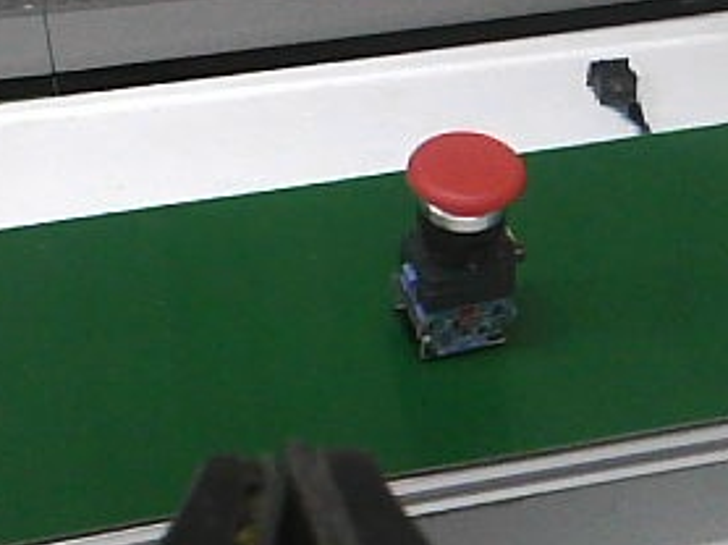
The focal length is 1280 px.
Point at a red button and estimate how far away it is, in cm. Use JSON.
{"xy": [464, 171], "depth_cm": 40.7}
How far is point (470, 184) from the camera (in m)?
0.401
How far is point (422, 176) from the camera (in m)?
0.406
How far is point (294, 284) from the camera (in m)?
0.477
